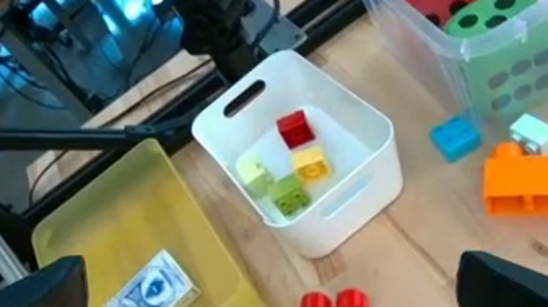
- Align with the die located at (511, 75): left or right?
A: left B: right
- B
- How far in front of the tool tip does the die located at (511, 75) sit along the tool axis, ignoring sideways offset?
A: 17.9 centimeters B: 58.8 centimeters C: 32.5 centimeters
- C
